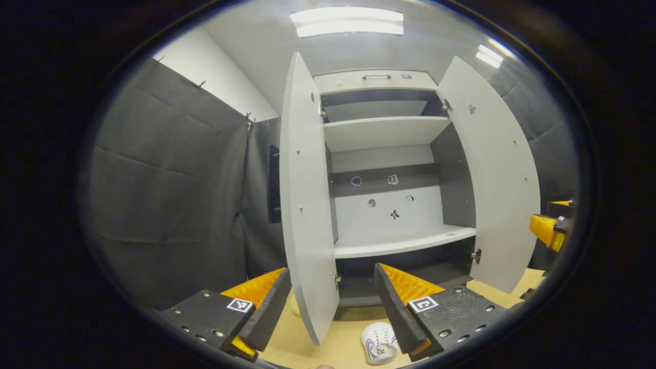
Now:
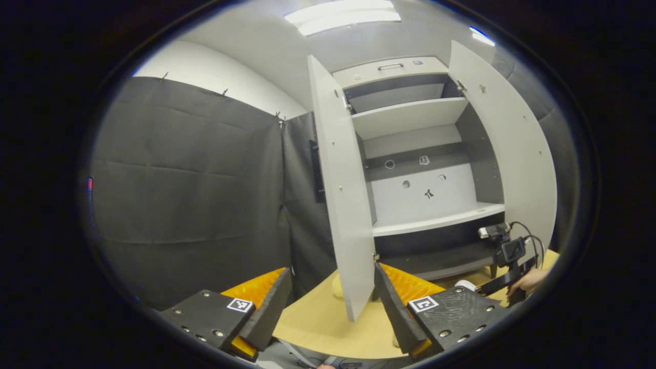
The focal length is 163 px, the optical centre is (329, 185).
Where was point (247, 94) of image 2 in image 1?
[224, 89]
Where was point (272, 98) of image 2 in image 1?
[247, 98]
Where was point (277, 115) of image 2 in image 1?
[247, 115]
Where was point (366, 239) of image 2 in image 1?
[326, 263]
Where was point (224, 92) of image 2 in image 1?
[201, 84]
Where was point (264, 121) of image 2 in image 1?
[233, 120]
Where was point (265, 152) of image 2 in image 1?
[227, 153]
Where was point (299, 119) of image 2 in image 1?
[269, 123]
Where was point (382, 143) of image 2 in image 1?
[351, 158]
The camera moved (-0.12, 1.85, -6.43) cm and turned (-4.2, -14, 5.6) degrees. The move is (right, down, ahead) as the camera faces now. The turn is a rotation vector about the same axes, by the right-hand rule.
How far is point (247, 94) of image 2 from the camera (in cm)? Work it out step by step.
Match in image 1: (224, 89)
Lens distortion: too large to triangulate
Depth by eye ≈ 189.8 cm
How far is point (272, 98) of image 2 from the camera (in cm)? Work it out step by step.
Match in image 1: (247, 98)
Lens distortion: too large to triangulate
Depth by eye ≈ 246.3 cm
